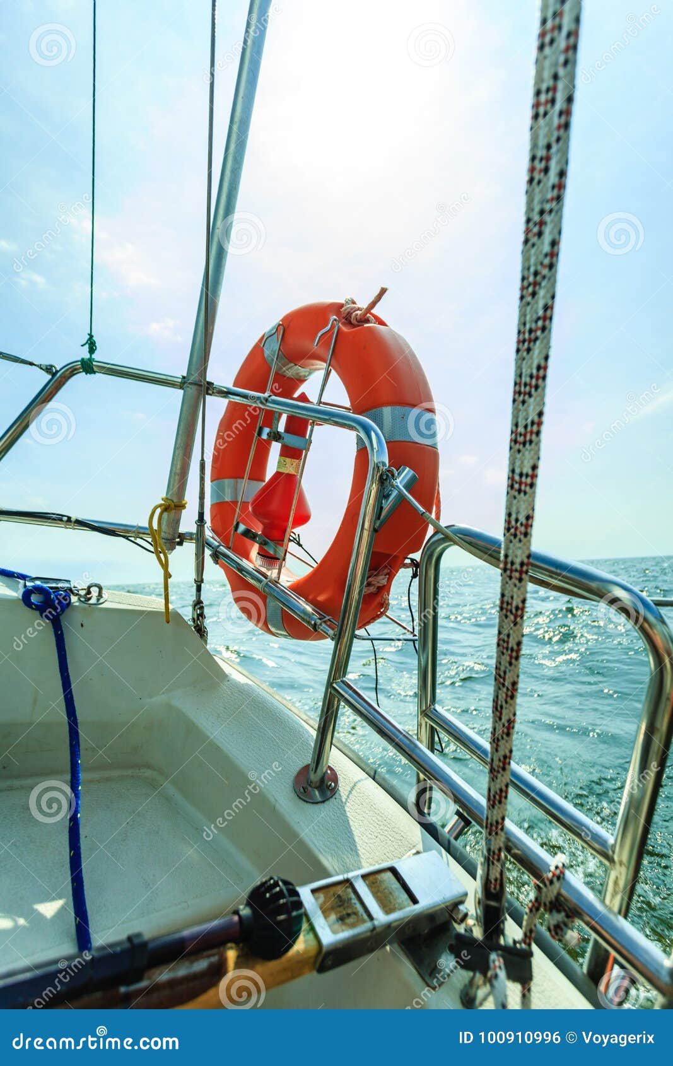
The white reflective stripe on life ring at pixel x=404, y=424 lies at roughly 1.2 m from the camera.
